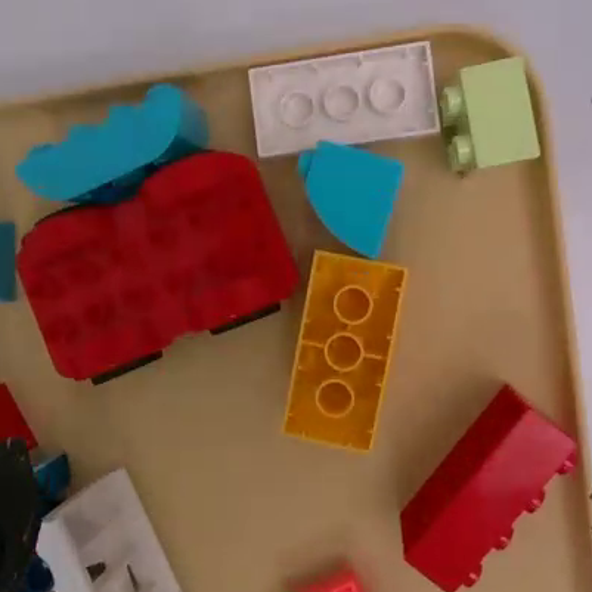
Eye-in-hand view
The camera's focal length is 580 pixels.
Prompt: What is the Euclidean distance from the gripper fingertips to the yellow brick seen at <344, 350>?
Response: 10.5 cm

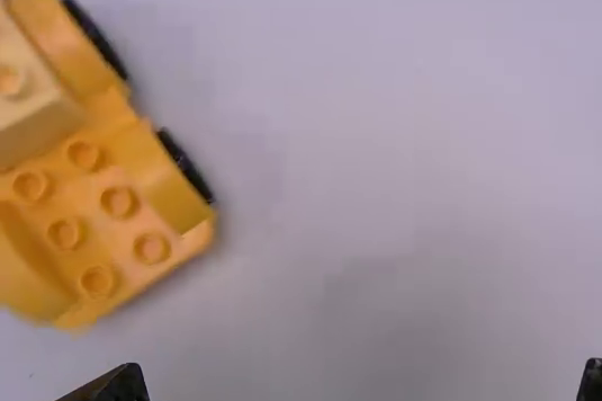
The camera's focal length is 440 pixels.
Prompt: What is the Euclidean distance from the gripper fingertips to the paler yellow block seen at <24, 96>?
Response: 10.8 cm

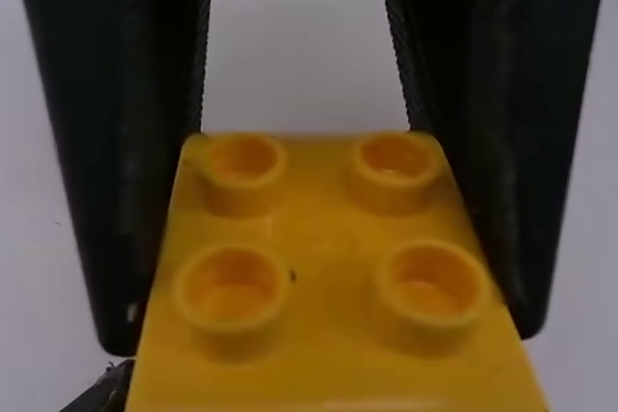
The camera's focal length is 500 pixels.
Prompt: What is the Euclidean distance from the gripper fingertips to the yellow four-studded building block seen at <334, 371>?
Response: 5.4 cm

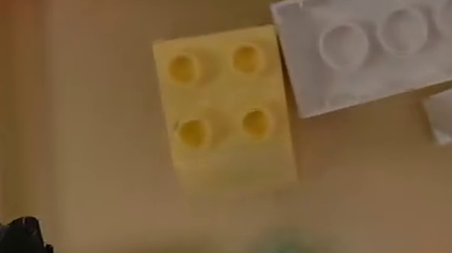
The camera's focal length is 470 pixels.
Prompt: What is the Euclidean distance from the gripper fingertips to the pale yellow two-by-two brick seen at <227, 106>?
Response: 3.9 cm

